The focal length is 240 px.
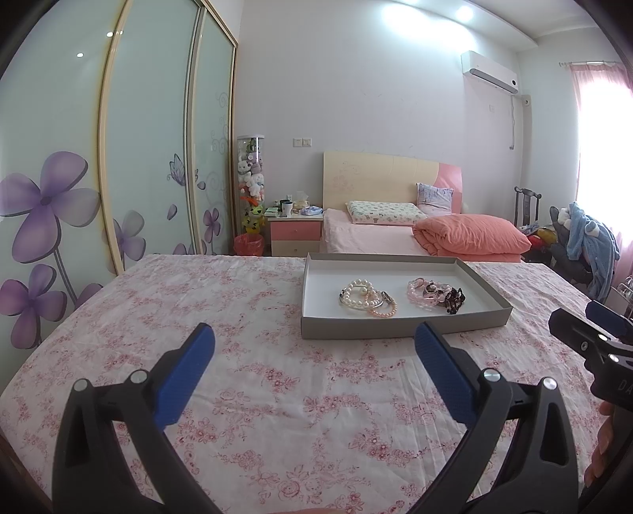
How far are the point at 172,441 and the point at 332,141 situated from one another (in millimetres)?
2351

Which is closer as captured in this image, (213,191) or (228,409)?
(228,409)

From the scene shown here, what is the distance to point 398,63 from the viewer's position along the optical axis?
176.8 centimetres

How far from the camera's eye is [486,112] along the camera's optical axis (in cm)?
191.8

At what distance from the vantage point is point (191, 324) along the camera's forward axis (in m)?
0.301

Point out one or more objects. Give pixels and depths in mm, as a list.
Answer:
- pink floral bedsheet [253, 388]: 217 mm
- tray [396, 327]: 281 mm

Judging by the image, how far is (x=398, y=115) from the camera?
1.996m

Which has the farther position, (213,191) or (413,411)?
(213,191)

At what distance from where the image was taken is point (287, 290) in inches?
15.85

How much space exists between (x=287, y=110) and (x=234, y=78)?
66.2cm

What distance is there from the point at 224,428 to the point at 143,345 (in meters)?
0.169

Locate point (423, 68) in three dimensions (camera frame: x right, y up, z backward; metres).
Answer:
(1.126, 1.978, -1.777)

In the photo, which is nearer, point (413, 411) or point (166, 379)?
point (166, 379)

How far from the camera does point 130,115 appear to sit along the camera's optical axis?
0.704m

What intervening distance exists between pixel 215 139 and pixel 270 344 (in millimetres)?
1922

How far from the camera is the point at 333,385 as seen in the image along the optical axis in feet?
0.739

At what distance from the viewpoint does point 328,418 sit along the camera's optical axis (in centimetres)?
18.7

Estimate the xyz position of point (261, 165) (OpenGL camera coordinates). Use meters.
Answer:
(-0.483, 0.830, -2.026)
